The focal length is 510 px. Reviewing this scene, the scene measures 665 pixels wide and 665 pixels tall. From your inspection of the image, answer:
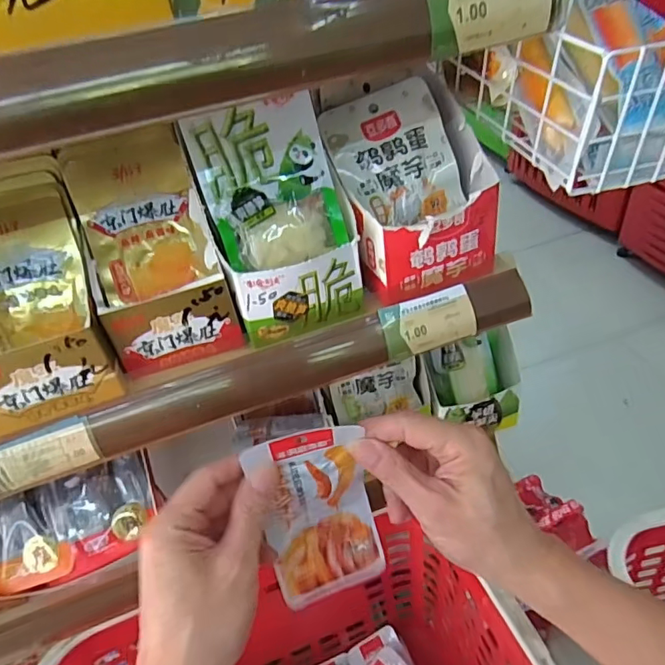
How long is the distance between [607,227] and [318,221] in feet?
7.136

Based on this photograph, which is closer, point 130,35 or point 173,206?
point 130,35

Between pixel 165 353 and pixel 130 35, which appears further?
pixel 165 353

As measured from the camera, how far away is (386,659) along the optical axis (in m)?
0.622

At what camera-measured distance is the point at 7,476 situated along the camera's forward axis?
0.329 metres

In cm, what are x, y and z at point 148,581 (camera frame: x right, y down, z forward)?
(-10.1, 13.6, 28.0)

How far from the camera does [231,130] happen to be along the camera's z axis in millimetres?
332

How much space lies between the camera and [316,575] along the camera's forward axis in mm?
375

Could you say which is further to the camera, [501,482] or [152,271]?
[152,271]

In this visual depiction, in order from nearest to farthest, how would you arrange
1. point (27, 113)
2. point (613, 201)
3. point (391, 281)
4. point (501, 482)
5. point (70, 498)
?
point (27, 113)
point (501, 482)
point (391, 281)
point (70, 498)
point (613, 201)

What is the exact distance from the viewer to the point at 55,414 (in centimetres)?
33.2

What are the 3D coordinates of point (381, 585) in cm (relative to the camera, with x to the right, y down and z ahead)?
(5.8, 30.2, 61.1)

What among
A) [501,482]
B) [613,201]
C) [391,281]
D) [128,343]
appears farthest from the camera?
[613,201]

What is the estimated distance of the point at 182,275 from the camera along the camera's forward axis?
0.364 meters

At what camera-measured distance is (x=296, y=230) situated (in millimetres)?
350

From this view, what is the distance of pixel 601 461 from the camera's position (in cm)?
208.3

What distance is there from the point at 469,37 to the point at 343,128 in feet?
0.438

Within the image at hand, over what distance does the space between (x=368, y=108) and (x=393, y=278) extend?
5.19 inches

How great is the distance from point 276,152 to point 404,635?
62.5 cm

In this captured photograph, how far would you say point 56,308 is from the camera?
13.66 inches

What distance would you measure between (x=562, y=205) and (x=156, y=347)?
91.48 inches

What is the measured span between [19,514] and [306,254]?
0.312m

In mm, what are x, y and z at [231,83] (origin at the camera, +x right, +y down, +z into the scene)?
(-49, -119, 246)
